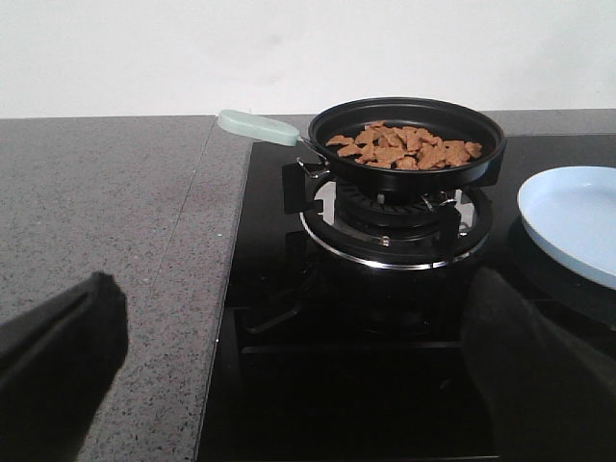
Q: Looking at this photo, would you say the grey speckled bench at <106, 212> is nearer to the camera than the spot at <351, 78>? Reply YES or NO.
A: YES.
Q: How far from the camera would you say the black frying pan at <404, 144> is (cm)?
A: 41.7 centimeters.
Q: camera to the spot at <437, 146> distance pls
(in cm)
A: 40.7 centimeters.
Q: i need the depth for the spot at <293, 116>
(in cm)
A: 67.7 centimeters.
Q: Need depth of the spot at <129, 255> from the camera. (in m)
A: 0.412 meters.
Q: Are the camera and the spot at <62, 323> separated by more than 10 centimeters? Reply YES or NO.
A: NO.
